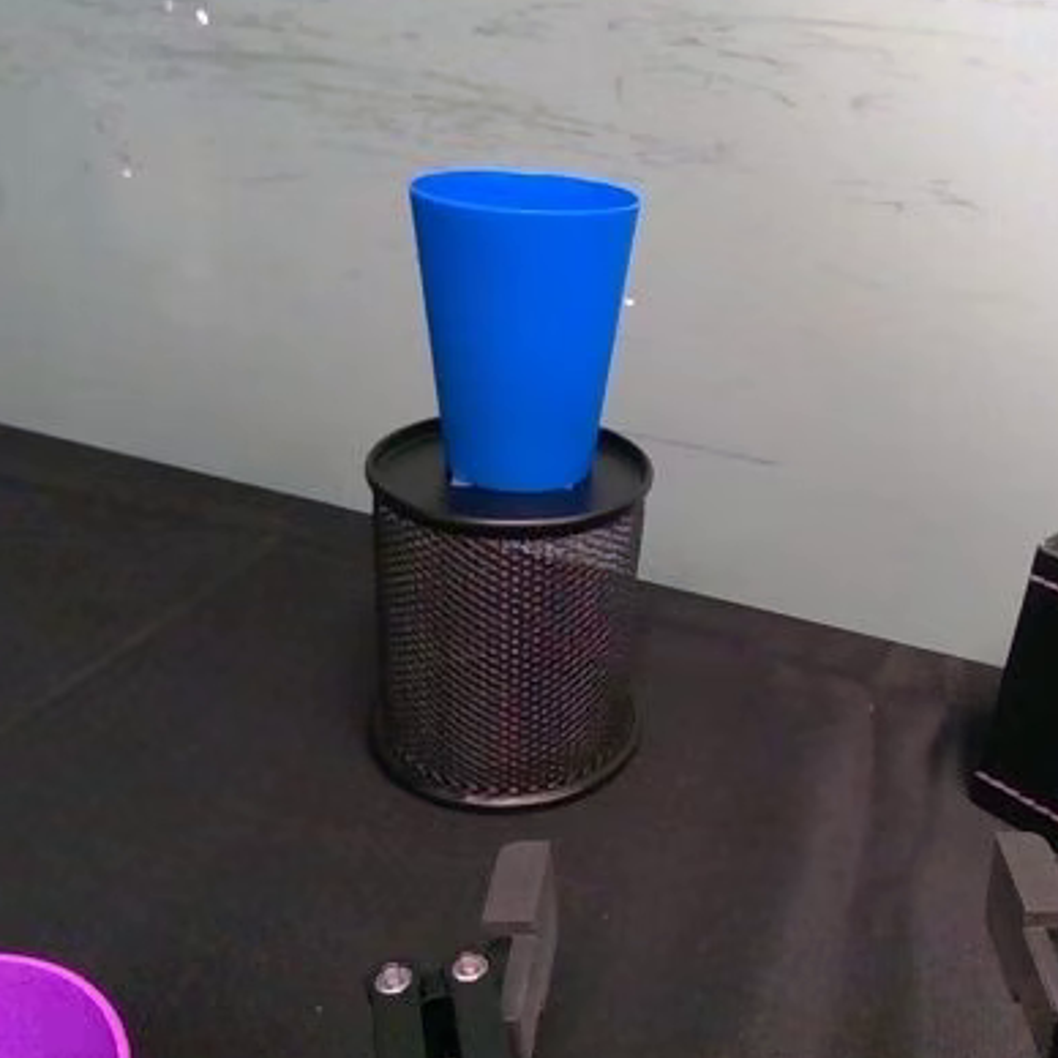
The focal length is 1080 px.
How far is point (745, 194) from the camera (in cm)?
63.5
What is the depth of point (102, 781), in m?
0.323
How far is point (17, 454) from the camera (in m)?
0.514
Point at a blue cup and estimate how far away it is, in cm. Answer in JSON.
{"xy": [522, 252], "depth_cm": 26.0}
